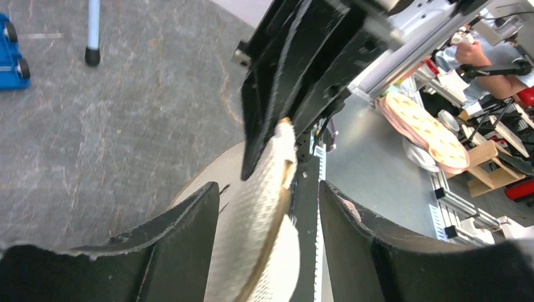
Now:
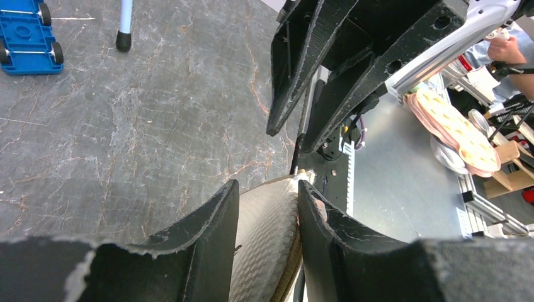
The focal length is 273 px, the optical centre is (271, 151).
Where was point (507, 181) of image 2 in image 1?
[489, 179]
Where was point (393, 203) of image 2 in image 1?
[365, 202]
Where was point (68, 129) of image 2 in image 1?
[35, 141]
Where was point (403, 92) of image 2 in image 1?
[375, 96]
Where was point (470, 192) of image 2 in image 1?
[441, 189]
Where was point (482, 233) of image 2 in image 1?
[453, 227]
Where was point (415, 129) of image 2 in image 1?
[387, 132]
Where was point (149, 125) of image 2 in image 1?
[118, 135]
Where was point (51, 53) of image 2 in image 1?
[18, 68]
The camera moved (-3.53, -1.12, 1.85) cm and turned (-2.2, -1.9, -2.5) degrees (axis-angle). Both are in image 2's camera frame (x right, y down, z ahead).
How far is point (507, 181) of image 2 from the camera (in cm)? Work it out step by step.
In image 1: (489, 179)
Lens distortion: small
With the camera's turn undone = (489, 179) rotated by (2.2, 1.9, 2.5) degrees = (502, 179)
Shift in x = 502 - 507 = -5 px, too small to triangulate
Depth by eye ≈ 270.7 cm
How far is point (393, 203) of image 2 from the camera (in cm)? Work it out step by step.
In image 1: (365, 202)
Lens distortion: small
With the camera's turn undone = (365, 202) rotated by (2.2, 1.9, 2.5) degrees = (372, 196)
Shift in x = 372 - 393 = -21 px
Pixels from centre = 372 - 271 = 101 px
Depth = (focal length × move right - pixels from centre × move ahead) / shift = (273 × (-3.53) - 101 × 1.85) / (-21) = (-963.69 - 186.85) / (-21) = -1150.54 / (-21) = 54.8 cm
